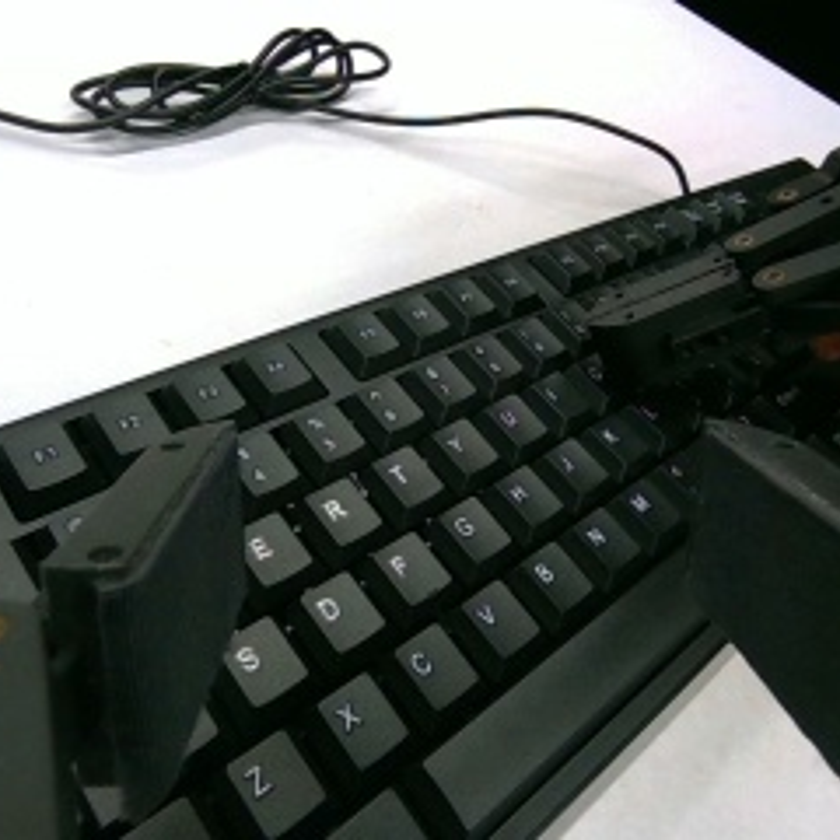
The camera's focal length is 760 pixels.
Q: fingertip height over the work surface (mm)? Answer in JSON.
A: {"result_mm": 74}
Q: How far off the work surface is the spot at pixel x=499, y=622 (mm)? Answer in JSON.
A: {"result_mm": 20}
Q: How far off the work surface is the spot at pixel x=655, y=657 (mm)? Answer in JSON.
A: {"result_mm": 18}
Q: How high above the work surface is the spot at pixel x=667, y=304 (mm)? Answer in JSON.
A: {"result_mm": 49}
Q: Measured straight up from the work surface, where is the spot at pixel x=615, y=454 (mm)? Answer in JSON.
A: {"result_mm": 21}
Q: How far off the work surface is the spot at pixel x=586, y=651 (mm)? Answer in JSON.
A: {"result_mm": 18}
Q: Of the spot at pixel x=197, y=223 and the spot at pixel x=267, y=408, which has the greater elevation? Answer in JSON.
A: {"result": "spot at pixel x=267, y=408"}
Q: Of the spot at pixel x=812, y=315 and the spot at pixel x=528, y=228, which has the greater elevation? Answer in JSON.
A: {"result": "spot at pixel x=812, y=315"}
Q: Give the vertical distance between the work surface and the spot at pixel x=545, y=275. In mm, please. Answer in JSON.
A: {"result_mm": 18}
